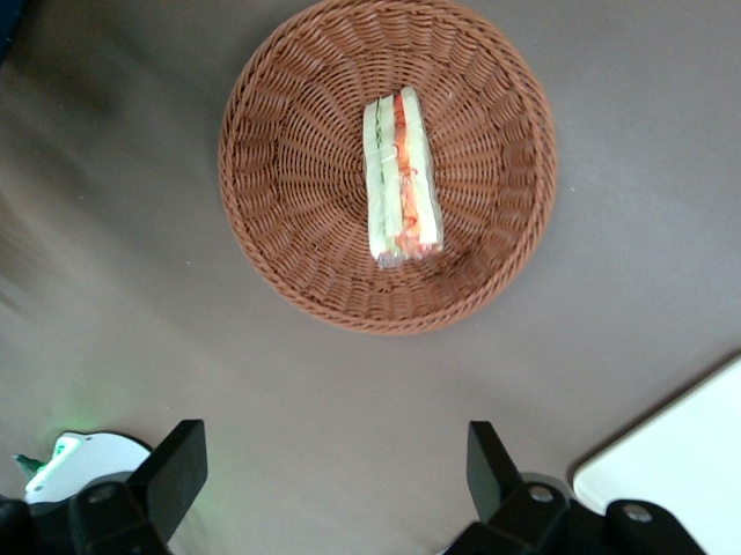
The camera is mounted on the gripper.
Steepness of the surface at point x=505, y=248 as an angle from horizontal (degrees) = 66
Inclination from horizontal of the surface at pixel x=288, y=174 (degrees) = 7
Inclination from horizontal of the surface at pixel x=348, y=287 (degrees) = 59
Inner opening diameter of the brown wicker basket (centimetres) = 27.2
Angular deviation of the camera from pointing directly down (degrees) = 22
